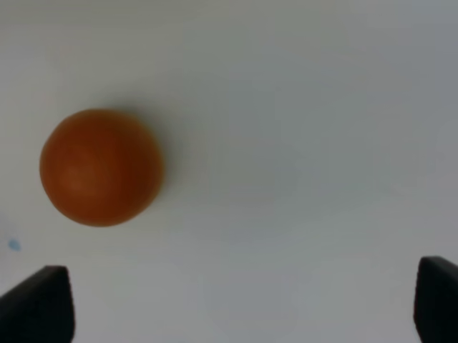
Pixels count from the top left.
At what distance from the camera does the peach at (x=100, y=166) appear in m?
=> approx. 0.225 meters
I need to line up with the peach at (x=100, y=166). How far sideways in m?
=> left 0.071 meters
